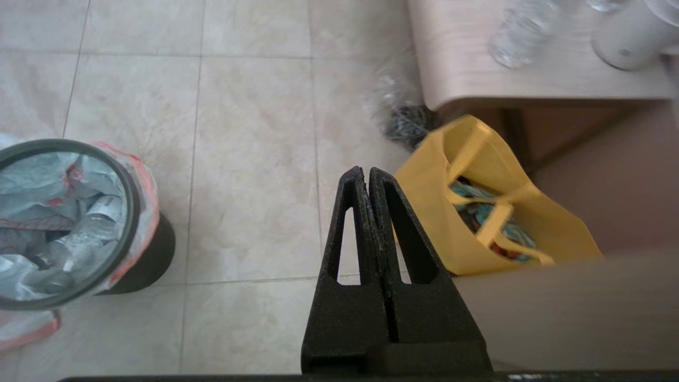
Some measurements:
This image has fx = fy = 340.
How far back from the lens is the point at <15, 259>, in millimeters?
Approximately 478 mm.

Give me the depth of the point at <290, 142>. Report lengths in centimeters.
Approximately 87.4 cm.

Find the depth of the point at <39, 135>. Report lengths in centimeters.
Approximately 81.6 cm.

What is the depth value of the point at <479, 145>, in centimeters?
Approximately 56.4 cm.

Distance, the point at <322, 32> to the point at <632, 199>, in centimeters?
Approximately 83.1 cm.

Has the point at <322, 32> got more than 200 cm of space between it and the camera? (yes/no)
No.

